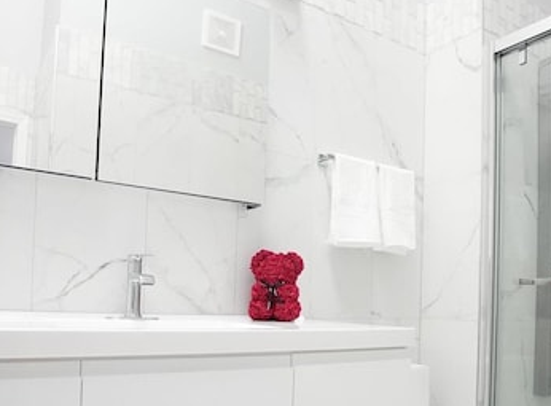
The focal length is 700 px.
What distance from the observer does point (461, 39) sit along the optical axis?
103 inches

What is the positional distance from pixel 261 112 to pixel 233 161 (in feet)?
0.66

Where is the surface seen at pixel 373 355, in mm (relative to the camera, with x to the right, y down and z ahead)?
(249, 386, 1779)

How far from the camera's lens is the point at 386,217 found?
2423 millimetres

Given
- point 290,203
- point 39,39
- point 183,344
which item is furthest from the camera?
point 290,203

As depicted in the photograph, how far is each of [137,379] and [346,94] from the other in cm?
140

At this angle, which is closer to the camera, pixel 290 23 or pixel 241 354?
pixel 241 354

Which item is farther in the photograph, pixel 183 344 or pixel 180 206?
pixel 180 206

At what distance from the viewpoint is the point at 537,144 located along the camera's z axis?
7.68ft

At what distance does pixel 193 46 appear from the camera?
81.6 inches

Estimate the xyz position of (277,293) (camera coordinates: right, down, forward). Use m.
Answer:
(0.01, 0.27, 2.08)

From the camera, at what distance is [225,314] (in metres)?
2.10

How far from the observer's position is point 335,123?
2.43 m

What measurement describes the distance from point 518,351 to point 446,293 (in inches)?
12.9

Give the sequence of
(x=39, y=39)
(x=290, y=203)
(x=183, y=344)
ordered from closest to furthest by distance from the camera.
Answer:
1. (x=183, y=344)
2. (x=39, y=39)
3. (x=290, y=203)

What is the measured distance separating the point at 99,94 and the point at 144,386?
841 mm

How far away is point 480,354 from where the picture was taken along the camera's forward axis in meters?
2.45

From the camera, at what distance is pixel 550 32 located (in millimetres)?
2351

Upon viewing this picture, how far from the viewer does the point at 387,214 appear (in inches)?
95.6

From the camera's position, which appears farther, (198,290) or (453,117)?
(453,117)

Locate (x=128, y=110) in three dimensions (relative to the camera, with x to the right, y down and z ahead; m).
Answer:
(-0.40, -0.26, 1.93)

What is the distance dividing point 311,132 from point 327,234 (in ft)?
1.16

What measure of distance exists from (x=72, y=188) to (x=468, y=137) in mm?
1443
